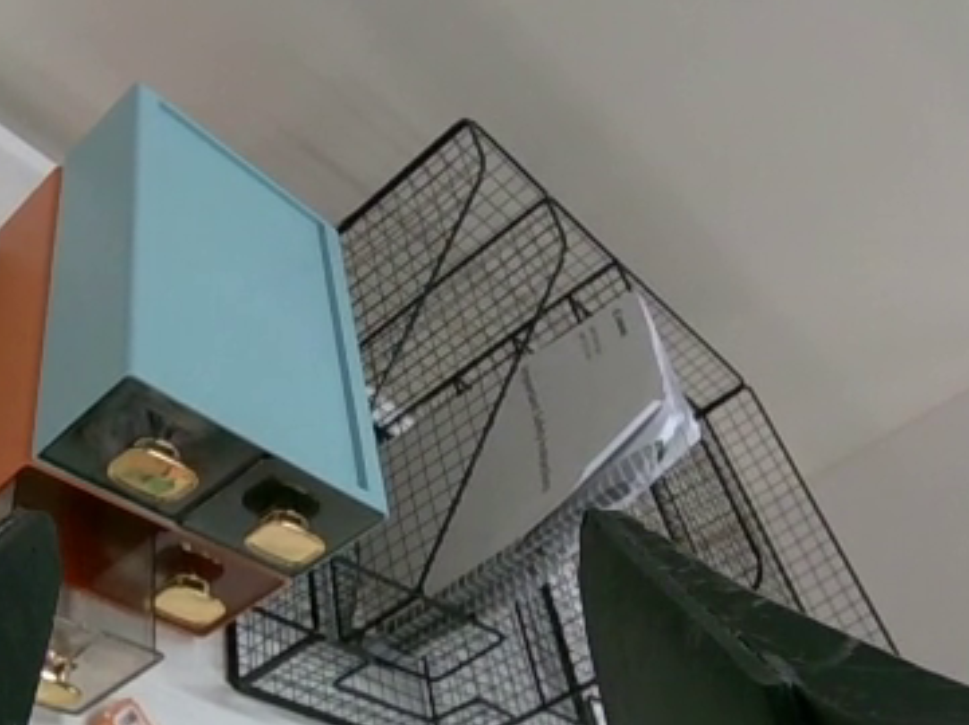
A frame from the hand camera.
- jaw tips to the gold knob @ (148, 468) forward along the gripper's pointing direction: 19.1 centimetres
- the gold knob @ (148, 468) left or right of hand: Left
